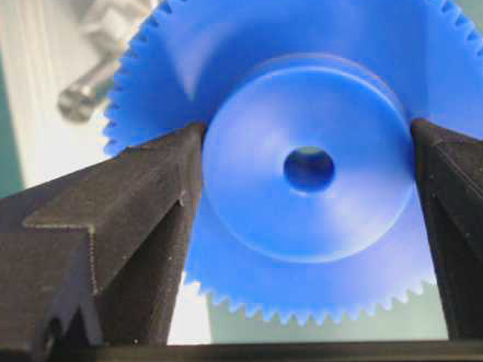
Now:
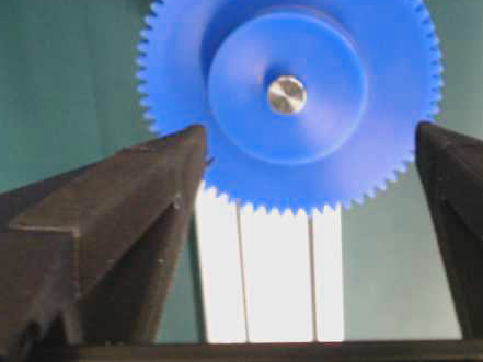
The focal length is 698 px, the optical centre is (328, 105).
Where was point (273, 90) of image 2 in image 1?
moved
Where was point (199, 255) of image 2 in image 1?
hidden
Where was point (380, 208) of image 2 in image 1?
hidden
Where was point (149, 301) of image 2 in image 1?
on the gripper
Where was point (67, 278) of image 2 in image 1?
on the gripper
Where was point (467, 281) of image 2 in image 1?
on the gripper
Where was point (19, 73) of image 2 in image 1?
out of view
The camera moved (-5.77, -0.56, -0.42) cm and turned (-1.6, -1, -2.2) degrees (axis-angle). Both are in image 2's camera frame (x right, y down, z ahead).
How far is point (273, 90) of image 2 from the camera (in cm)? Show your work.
In image 1: it moved, so can't triangulate
Estimated depth ≈ 21.4 cm
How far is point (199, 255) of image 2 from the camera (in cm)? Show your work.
In image 1: hidden, so can't triangulate
Estimated depth ≈ 30.5 cm
